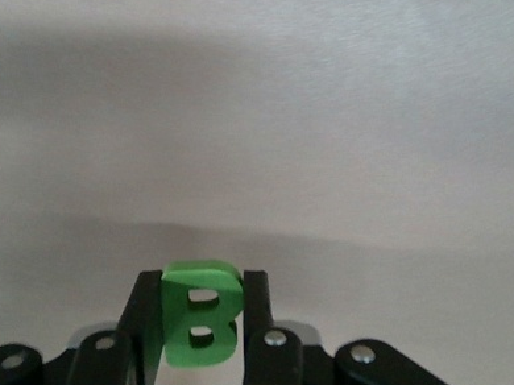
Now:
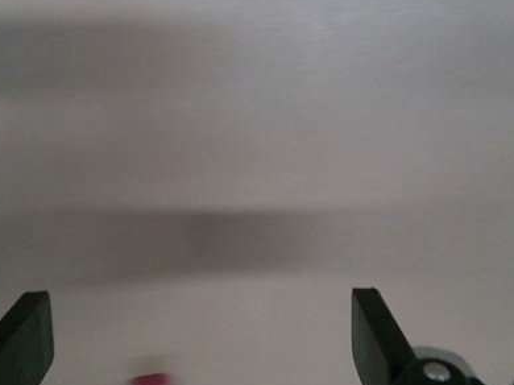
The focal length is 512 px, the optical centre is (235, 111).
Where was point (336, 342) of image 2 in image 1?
hidden
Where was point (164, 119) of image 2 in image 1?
[185, 102]
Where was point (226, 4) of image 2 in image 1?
out of view
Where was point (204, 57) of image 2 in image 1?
[239, 40]
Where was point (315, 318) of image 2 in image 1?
hidden
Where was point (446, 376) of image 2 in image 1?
on the gripper
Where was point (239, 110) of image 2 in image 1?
[269, 103]
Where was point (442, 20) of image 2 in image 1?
[508, 34]
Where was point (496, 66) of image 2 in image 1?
out of view
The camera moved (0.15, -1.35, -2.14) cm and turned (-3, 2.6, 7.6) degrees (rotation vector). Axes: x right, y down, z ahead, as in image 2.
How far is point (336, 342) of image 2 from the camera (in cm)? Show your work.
Same point in image 1: hidden, so can't triangulate
Depth ~ 23.7 cm
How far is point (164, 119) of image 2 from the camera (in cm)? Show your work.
Same point in image 1: (185, 102)
Lens distortion: small
Corrected for the turn = (185, 102) rotated by (3, -2.6, -7.6) degrees = (159, 83)
Shift in y = 83 - 119 = -36 px
Pixels from centre = 83 - 111 = -28 px
Depth = (focal length * move down - pixels from centre * move ahead) / shift = (512 * (-1.35) - (-28) * (-2.14)) / (-36) = (-691.2 - 59.92) / (-36) = -751.12 / (-36) = 20.9 cm
